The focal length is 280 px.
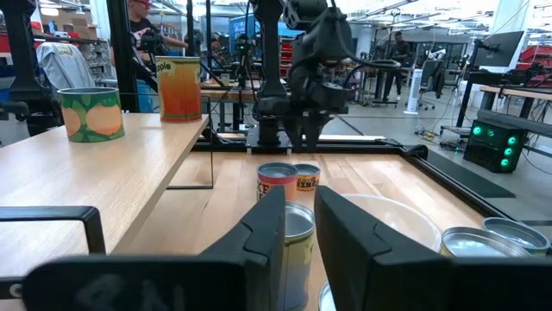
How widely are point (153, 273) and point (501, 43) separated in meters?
4.618

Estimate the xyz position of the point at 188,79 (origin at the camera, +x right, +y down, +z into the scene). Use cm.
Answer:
(-13.2, -11.6, 42.7)

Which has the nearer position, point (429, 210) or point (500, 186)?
point (429, 210)

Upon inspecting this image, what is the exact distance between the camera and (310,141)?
0.547 metres

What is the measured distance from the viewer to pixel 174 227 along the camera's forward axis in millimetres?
431

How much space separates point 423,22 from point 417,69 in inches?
29.26

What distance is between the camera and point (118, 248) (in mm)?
159

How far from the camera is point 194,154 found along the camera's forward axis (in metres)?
0.738

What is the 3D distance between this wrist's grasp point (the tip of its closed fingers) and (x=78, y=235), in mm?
140

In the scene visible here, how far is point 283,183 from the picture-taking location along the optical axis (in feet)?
1.373

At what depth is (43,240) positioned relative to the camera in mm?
158

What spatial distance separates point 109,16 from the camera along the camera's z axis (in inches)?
24.97

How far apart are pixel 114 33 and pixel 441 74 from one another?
5.016 meters

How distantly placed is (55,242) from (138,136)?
9.13 inches

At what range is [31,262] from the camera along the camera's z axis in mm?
142

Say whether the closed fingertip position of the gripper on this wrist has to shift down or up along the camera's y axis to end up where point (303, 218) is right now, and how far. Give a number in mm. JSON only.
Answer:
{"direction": "down", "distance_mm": 45}

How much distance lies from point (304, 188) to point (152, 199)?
36.0cm

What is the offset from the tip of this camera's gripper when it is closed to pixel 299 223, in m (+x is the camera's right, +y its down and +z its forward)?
(0.013, 0.048, 0.170)

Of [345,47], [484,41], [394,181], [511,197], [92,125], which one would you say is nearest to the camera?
[92,125]

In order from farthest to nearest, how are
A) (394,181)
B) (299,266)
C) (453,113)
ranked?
(453,113) > (394,181) > (299,266)

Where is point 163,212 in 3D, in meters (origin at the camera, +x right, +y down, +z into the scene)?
(-0.189, 0.094, 0.474)

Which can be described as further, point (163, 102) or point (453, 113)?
point (453, 113)

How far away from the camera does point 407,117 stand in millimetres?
4444

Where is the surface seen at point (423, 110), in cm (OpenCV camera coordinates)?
(251.6, -78.2, 477.4)

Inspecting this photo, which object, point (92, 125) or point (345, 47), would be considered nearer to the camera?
point (92, 125)

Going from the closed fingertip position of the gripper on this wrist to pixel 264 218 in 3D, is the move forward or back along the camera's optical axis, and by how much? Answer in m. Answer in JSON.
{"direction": "back", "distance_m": 0.032}

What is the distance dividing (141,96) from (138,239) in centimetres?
43.1
